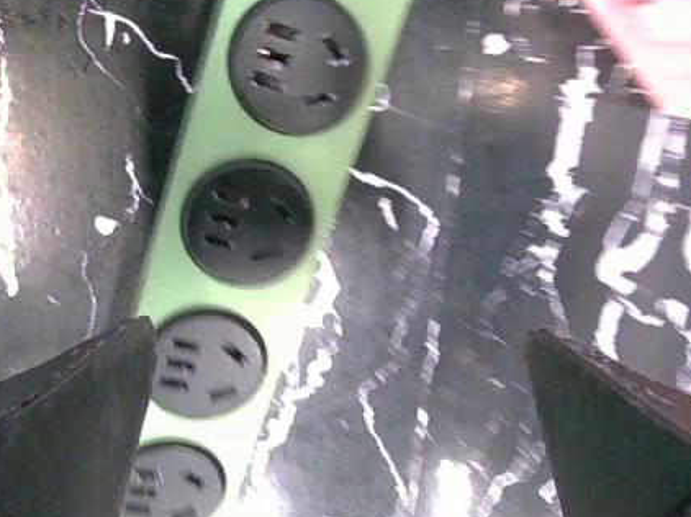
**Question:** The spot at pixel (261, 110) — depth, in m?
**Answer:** 0.165 metres

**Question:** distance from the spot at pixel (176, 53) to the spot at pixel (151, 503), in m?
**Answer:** 0.136 metres

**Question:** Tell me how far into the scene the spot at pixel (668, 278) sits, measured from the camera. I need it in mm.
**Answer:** 255 millimetres

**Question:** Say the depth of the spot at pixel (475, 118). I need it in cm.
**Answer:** 21.3 centimetres

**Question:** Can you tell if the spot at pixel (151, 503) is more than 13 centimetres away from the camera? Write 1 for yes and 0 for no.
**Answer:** 1

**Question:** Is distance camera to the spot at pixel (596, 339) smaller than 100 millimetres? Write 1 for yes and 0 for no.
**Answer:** 0

